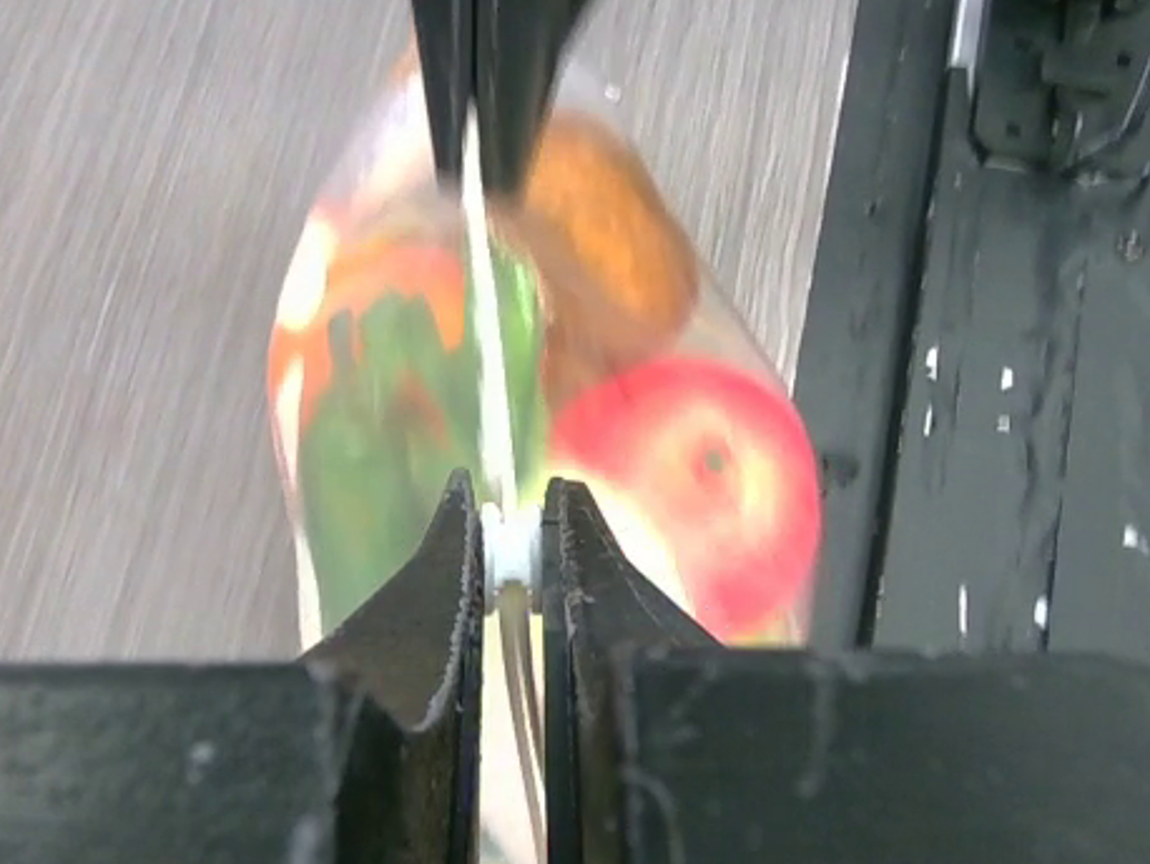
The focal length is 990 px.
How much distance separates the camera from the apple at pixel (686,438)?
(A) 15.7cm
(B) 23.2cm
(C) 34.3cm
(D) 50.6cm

B

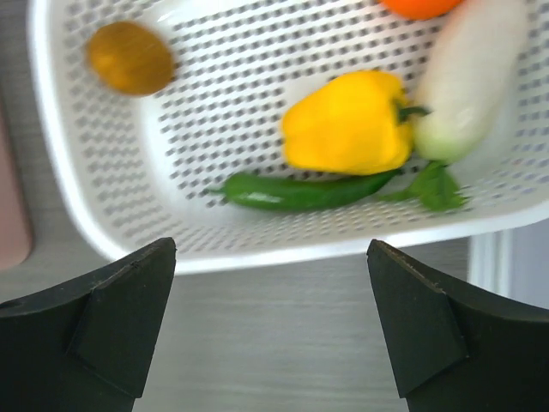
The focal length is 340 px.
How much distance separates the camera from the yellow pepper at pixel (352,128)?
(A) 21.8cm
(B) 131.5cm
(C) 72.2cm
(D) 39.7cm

A

